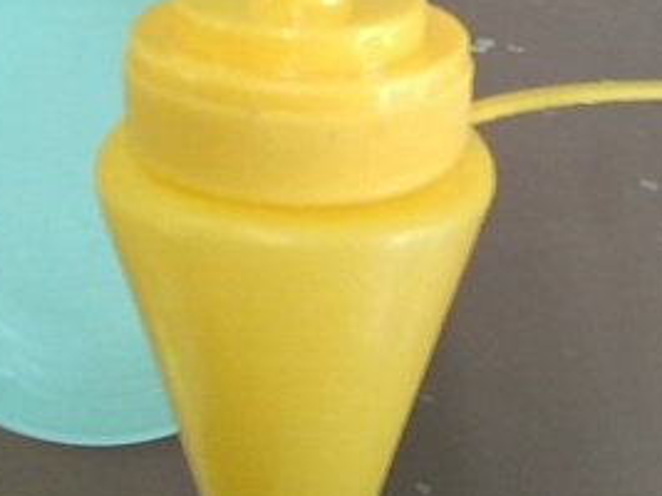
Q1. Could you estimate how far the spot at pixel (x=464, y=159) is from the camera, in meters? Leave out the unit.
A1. 0.097

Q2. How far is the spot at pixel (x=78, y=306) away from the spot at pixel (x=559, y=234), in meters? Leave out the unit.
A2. 0.176

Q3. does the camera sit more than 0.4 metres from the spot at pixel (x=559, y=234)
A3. No

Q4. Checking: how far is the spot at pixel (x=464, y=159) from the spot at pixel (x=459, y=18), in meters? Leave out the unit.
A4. 0.232

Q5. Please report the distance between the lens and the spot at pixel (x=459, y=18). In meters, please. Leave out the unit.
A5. 0.316

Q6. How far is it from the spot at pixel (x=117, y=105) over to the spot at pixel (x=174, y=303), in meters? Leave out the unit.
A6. 0.264

